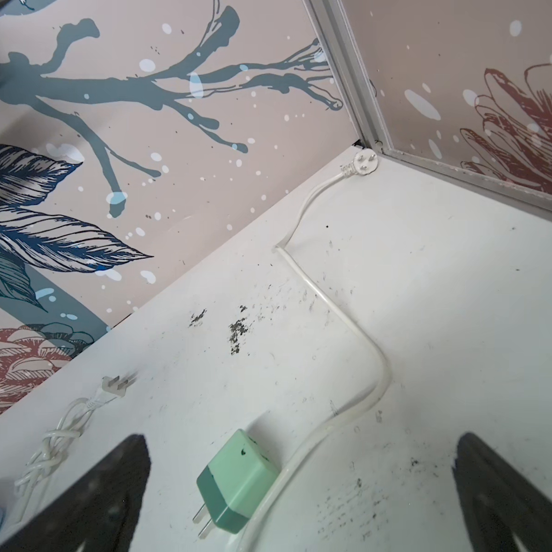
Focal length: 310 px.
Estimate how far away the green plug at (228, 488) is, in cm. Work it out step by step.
Real size ~ 4.5 cm
Edges: (203, 470), (255, 509)
Size in pixels = sqrt((255 - 203)**2 + (509 - 470)**2) = 65 px
Distance from the camera = focal length * real size / size in pixels = 310 * 4.5 / 65 = 21.5 cm
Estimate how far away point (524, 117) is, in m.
0.280
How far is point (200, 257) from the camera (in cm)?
56.5
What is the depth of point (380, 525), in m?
0.175
